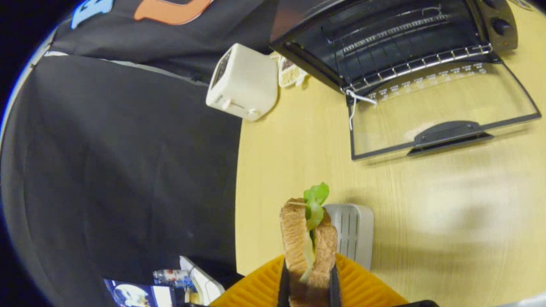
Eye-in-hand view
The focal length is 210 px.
Determine whether the surface at (400, 54) is positioned at a distance of less than 170 millimeters from the camera.
Answer:
No
Determine whether the white toaster seen at (242, 81) is positioned at a distance of less than 200 millimeters from the camera.
Answer:
No
Determine whether the desk seen at (472, 217) is positioned at a distance of less than 300 millimeters from the camera.
Answer:
Yes
Determine whether the surface at (191, 121) is positioned at a distance of less than 500 millimeters from the camera.
Answer:
No
Determine whether the sandwich seen at (308, 256) is positioned at a distance of less than 46 millimeters from the camera.
Answer:
No
Determine whether the surface at (417, 95) is positioned at a distance of less than 100 millimeters from the camera.
Answer:
No
Need to know if the surface at (366, 128) is further from the camera than the surface at (315, 105).
Answer:
No
The surface at (267, 52) closer than the surface at (323, 135)?
Answer:
No
